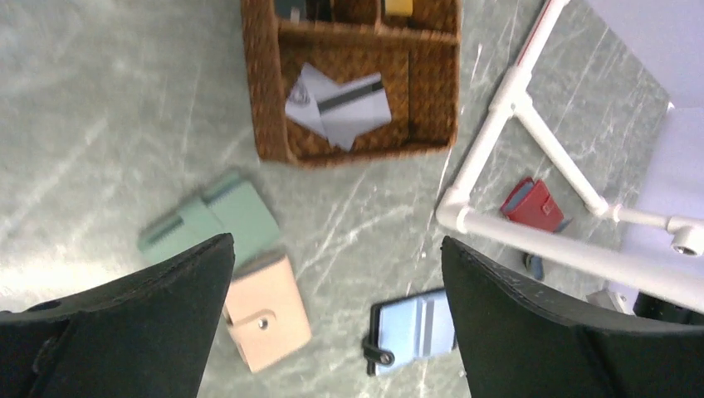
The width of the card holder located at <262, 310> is 3.0 inches.
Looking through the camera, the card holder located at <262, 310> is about 14.0 inches away.
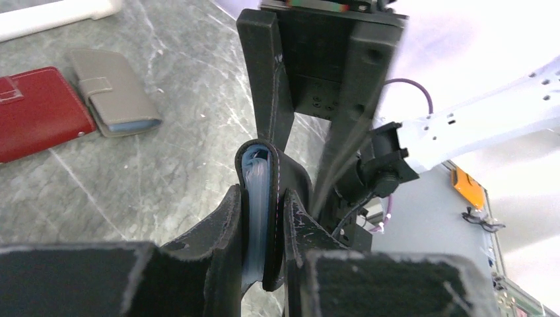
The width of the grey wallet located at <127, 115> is 2.7 inches.
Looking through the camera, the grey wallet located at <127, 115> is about 12.7 inches away.
